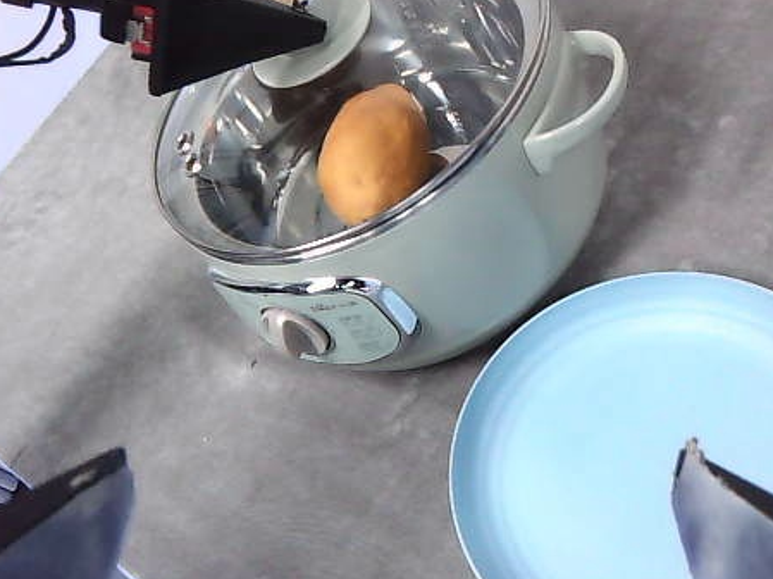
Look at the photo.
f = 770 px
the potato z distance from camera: 17.1 inches
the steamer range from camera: 15.3 inches
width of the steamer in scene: 9.0 inches
